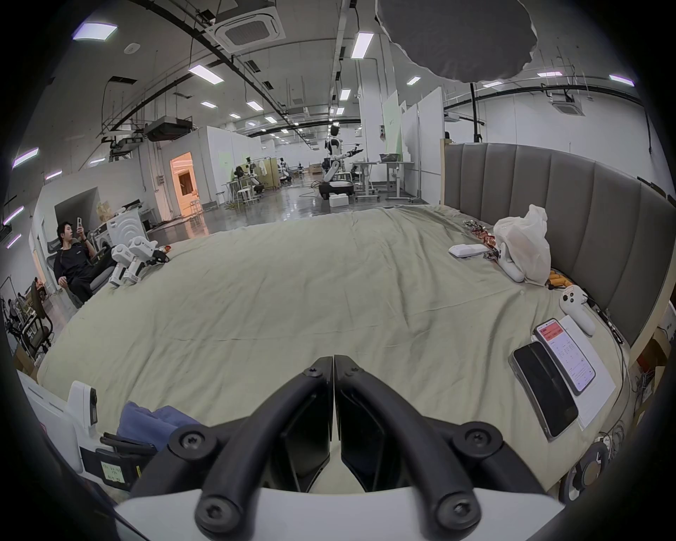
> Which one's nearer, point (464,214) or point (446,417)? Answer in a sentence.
I'd say point (446,417).
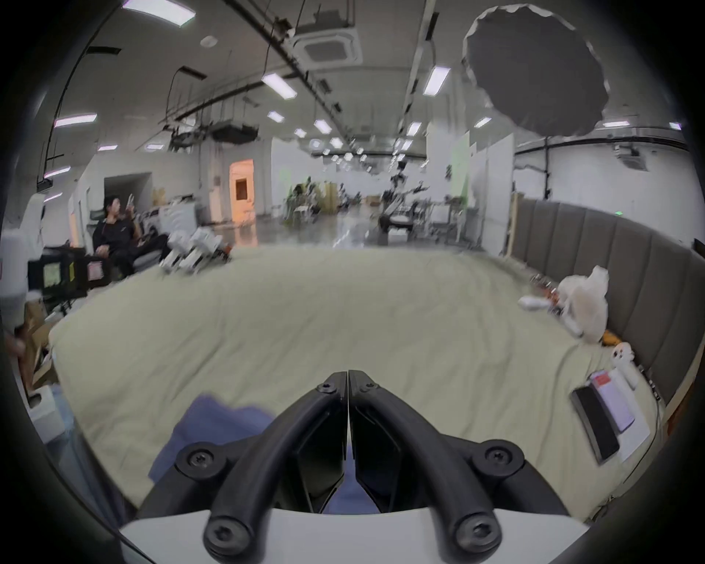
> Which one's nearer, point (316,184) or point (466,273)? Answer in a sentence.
I'd say point (466,273).
